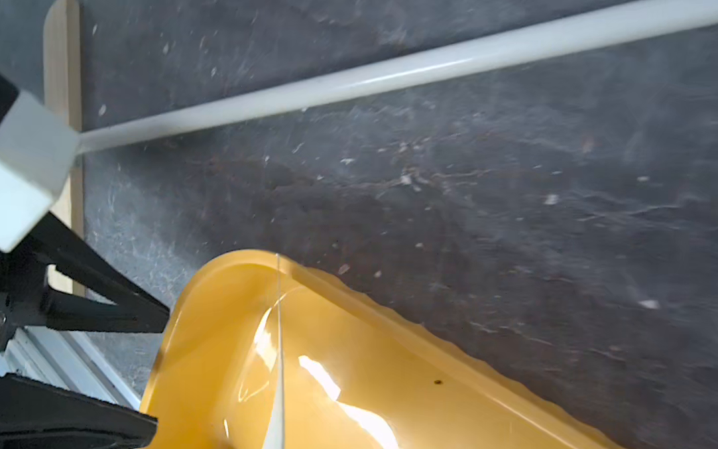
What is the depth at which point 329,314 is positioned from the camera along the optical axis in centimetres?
24.5

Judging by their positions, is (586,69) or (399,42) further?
(399,42)

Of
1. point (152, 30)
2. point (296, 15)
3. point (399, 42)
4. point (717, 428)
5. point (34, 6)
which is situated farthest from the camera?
point (34, 6)

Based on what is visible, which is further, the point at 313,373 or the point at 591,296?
the point at 313,373

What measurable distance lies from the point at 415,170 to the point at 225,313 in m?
0.123

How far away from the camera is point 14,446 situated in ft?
0.485

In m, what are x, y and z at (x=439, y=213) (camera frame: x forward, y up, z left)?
(0.231, 0.004, -0.037)

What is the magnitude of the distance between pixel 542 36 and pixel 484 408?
0.157 metres

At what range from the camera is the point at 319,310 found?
0.246m

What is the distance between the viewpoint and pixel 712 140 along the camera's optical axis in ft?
0.658

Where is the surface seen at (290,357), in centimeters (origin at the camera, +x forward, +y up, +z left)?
(25.1, -7.2, 4.1)

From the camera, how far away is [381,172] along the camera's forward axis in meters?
0.242

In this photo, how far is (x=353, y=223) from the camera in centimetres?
24.5

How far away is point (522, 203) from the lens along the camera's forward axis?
0.220m

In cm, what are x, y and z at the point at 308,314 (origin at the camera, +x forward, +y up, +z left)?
(24.8, -4.8, 3.0)

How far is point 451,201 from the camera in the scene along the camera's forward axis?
23.0 cm

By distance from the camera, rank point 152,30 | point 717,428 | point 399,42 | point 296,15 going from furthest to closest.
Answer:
point 152,30, point 296,15, point 399,42, point 717,428

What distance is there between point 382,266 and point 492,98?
0.090 metres

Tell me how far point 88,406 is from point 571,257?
21.3 cm

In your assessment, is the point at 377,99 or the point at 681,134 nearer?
the point at 681,134

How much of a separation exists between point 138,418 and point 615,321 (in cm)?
20.6

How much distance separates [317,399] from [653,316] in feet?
0.514

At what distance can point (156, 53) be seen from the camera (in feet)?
0.981
